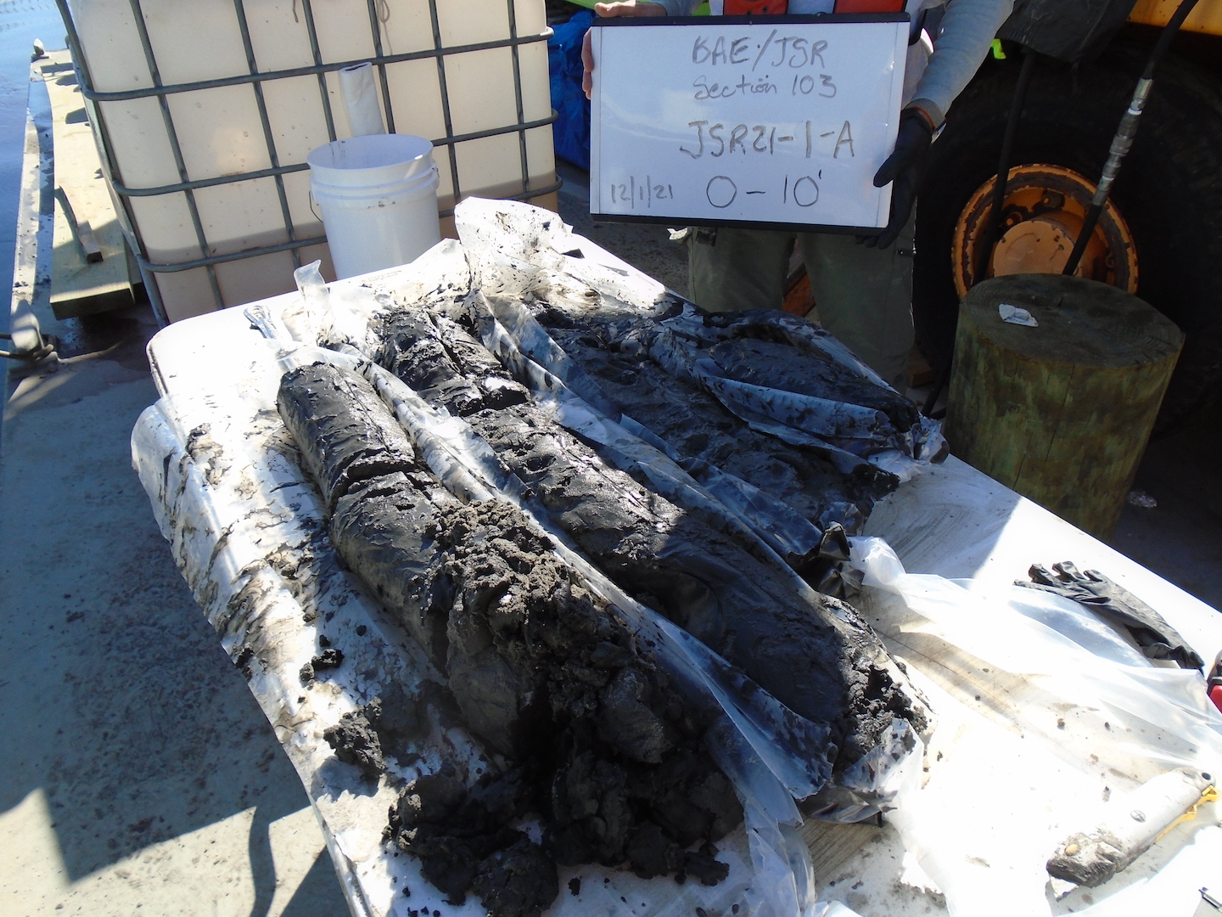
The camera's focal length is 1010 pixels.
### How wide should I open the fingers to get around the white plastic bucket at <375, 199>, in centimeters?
Somewhere near 29.9 centimeters.

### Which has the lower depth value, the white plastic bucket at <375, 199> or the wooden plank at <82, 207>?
Pretty sure it's the white plastic bucket.

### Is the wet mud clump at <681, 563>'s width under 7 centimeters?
No

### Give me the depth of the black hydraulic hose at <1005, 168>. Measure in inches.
Roughly 80.4 inches.

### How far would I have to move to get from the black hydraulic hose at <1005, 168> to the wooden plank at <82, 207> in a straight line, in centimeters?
About 279.7 centimeters.

